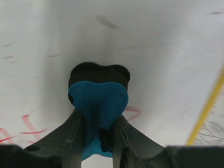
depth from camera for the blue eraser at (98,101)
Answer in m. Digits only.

0.117

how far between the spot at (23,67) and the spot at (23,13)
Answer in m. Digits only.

0.038

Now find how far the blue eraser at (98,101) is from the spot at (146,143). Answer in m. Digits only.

0.043

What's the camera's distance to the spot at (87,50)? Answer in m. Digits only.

0.128

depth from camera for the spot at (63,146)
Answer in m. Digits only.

0.077

